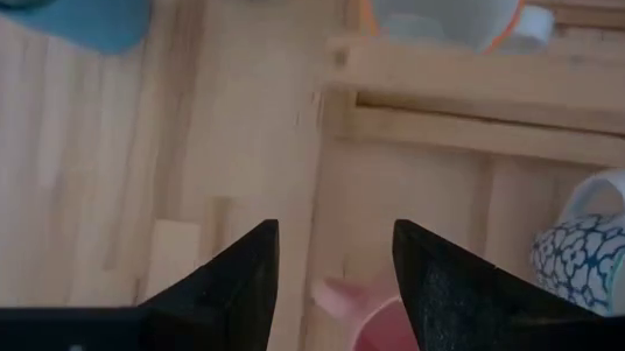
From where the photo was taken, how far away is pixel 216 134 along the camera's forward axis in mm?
320

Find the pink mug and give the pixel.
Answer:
[381,337]

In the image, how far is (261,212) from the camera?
0.315 m

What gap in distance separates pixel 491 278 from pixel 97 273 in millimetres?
343

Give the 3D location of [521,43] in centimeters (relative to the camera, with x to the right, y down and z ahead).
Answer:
(11.8, -7.5, 21.3)

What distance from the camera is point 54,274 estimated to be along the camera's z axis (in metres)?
0.328

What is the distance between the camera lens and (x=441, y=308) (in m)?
0.078

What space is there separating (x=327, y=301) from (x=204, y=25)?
24.8 centimetres

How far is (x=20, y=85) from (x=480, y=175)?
409 mm

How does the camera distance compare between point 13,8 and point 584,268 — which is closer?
point 584,268

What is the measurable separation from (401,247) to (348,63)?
0.250ft

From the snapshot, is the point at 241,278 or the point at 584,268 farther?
the point at 584,268

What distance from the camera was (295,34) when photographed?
31.7 cm

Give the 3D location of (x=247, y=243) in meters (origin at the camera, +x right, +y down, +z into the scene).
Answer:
(-0.015, 0.016, 0.088)

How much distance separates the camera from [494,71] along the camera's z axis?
5.48 inches

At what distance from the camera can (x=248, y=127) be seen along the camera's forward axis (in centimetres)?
31.8

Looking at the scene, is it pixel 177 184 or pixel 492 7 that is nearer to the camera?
pixel 492 7

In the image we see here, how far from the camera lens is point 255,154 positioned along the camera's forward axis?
317 mm
